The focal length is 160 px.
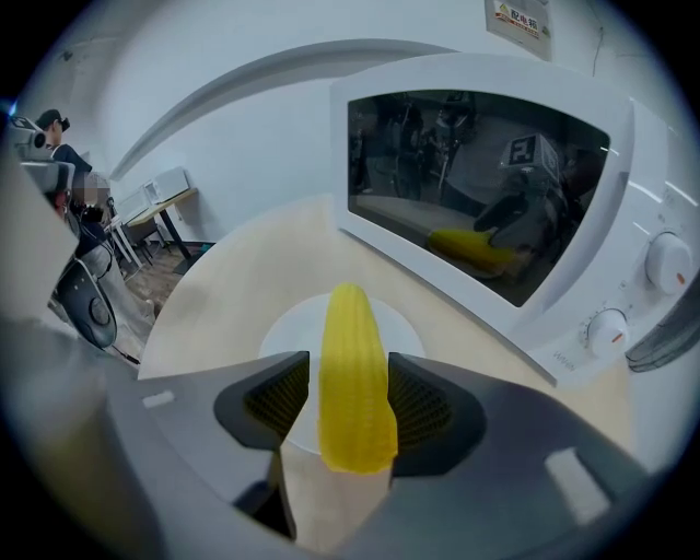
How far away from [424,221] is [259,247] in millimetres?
285

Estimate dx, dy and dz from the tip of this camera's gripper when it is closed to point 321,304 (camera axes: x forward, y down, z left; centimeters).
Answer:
(7.9, -1.9, 2.6)

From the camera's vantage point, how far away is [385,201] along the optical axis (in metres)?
0.21

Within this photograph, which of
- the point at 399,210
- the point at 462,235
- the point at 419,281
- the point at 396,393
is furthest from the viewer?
the point at 419,281

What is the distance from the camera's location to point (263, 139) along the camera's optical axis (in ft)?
2.90

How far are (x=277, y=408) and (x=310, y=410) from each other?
0.07 m

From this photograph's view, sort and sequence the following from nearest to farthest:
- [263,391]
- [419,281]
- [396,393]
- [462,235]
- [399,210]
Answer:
1. [263,391]
2. [396,393]
3. [462,235]
4. [399,210]
5. [419,281]

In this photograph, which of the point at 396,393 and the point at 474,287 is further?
the point at 474,287

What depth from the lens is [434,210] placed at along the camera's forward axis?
165 millimetres

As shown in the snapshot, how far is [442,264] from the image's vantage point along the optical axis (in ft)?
0.60

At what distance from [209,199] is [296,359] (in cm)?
196.0

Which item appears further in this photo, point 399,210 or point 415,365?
point 399,210

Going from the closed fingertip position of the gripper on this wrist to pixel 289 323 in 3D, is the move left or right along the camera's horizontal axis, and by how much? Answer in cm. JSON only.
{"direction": "left", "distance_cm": 5.9}

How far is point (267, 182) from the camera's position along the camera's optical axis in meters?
1.10

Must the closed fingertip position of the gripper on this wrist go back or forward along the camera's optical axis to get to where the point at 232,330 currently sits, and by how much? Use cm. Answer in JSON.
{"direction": "forward", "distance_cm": 5.9}

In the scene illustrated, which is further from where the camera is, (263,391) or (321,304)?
(321,304)

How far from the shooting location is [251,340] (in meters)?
0.16

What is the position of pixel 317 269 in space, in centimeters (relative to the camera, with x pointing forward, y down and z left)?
(24.7, -0.8, 4.9)

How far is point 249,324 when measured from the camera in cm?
17.5

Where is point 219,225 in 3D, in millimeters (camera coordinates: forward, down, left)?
(1459, -521, 1395)

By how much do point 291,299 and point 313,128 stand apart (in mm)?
1136

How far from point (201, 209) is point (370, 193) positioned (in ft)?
6.68

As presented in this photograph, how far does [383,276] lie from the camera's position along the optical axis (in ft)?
0.77

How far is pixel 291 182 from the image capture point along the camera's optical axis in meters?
1.08

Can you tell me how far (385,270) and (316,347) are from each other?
0.486 feet

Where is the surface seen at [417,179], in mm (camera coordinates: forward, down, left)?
(163, -106, -75)

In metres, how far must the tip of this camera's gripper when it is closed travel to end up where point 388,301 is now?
0.11
